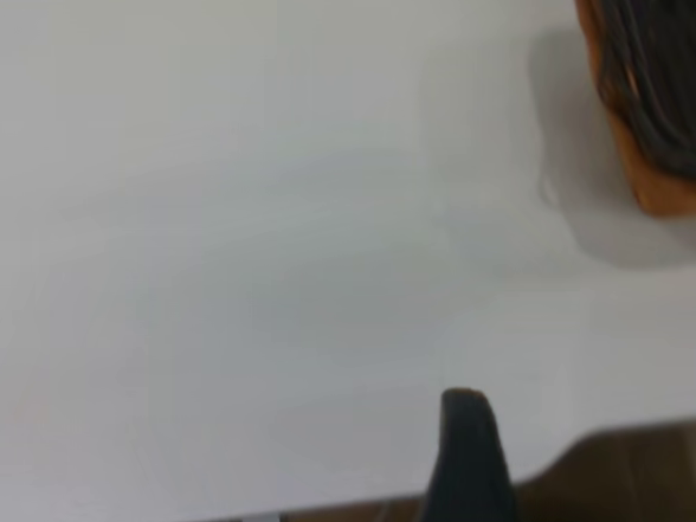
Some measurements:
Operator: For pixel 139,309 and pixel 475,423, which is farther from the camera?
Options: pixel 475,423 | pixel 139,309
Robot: pixel 139,309
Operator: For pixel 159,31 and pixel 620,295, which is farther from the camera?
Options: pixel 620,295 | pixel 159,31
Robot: pixel 159,31
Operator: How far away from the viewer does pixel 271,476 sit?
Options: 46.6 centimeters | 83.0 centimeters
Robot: 46.6 centimeters
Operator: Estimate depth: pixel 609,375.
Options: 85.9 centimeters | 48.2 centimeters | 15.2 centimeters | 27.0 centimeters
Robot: 48.2 centimeters
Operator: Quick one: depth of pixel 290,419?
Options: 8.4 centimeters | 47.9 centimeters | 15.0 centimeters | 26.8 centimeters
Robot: 47.9 centimeters
